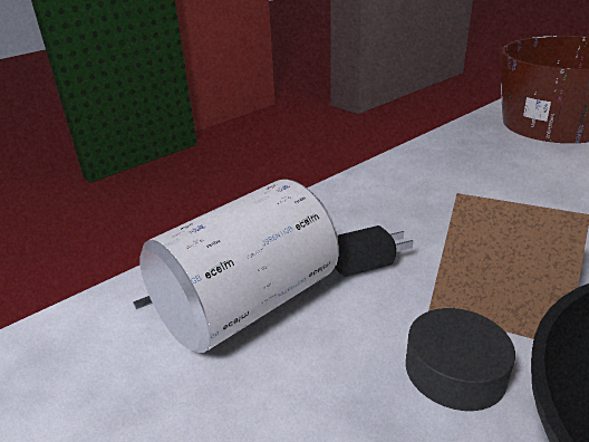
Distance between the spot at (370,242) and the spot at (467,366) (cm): 11.3
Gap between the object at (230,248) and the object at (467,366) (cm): 6.3
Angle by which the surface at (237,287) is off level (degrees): 67
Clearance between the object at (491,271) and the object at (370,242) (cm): 2.3
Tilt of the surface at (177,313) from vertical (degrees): 0
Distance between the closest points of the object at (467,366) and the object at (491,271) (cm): 1.6
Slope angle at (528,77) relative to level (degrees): 83
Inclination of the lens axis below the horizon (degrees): 33
